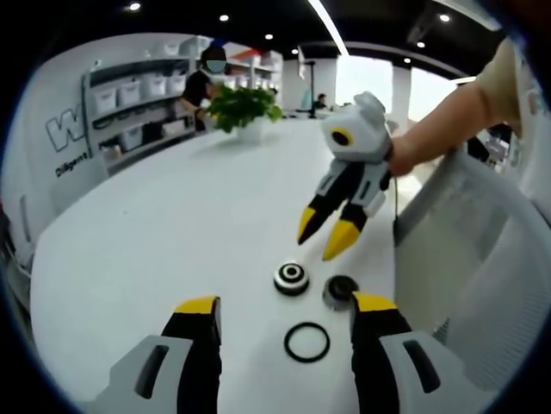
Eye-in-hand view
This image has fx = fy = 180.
The distance from the camera to the spot at pixel <426, 293> comes out to 0.17 m.
The distance from the camera to the spot at pixel <205, 253> comes out to 0.26 m.
The distance from the camera to the spot at pixel <225, 193> comes out to 0.41 m.
The distance from the camera to the spot at pixel <201, 304> comes out to 0.09 m.
The distance from the camera to the spot at pixel <311, 131> comes out to 1.06 m.
The distance from the camera to the spot at pixel <267, 114> comes out to 0.75 m.
Measured from the camera, the spot at pixel <199, 163> is 0.62 m away.
